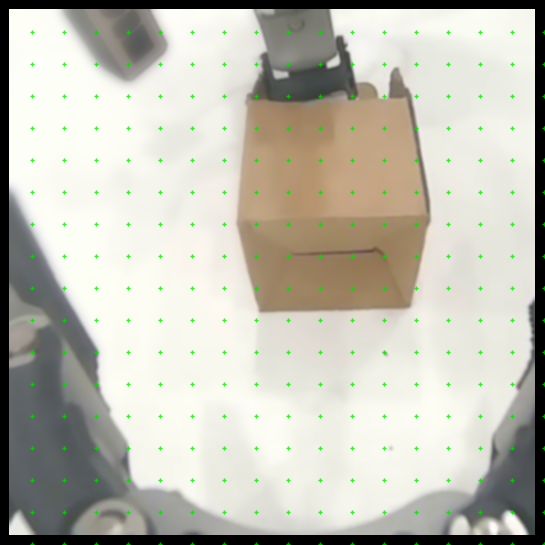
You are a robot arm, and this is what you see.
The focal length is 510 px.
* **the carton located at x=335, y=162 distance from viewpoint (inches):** 9
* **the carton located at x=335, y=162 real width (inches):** 3
